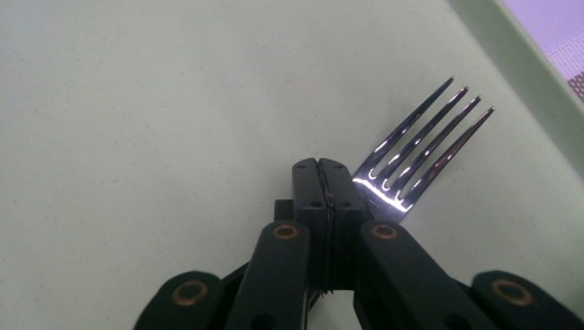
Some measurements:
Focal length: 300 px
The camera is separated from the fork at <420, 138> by 12 cm.
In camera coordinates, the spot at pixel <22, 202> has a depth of 11 cm.
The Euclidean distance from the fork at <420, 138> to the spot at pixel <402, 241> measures 6 cm.
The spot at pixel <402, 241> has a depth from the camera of 7 cm.
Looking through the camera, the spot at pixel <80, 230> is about 11 cm away.
